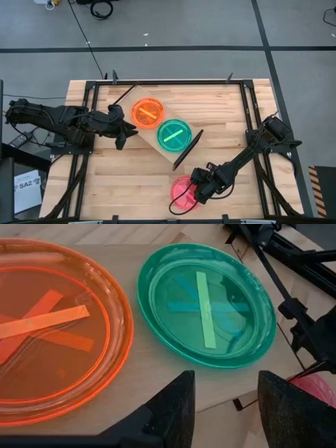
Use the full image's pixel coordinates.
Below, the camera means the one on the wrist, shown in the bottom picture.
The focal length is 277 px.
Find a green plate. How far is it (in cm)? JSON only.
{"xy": [206, 304], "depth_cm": 30.2}
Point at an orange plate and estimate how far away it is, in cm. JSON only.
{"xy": [21, 331], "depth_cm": 20.9}
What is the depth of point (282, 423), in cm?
8.2
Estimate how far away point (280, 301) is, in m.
0.611
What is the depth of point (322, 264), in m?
0.740
